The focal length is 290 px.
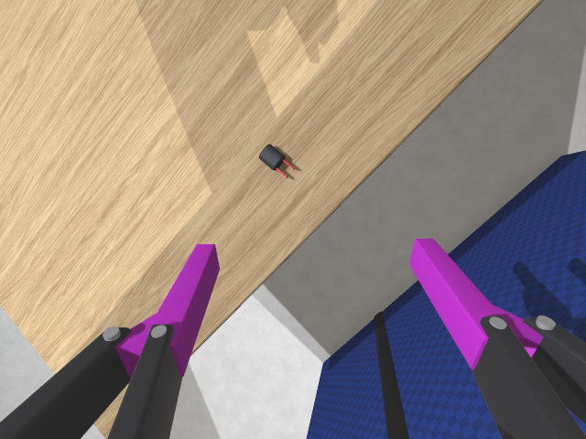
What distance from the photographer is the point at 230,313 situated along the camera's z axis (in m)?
0.380

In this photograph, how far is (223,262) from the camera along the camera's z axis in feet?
1.239

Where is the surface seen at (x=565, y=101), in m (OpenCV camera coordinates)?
(0.837, -0.364, 0.882)

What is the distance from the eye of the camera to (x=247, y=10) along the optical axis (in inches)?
13.77

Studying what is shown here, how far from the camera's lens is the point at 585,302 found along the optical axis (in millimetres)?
426

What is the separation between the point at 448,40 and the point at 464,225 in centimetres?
80.9

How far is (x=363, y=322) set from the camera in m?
1.062

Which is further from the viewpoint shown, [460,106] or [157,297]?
[460,106]

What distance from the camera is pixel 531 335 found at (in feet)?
0.293

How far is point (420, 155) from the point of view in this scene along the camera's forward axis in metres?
0.984

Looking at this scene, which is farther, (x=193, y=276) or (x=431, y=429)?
(x=431, y=429)

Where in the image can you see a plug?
(273, 158)

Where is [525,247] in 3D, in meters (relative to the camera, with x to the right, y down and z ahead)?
(0.532, 0.064, 0.658)

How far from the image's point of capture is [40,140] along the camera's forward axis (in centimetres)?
43.3

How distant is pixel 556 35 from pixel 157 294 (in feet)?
4.228

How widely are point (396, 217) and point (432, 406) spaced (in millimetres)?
625

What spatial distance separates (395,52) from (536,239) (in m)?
0.596

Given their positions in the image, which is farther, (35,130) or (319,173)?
(35,130)
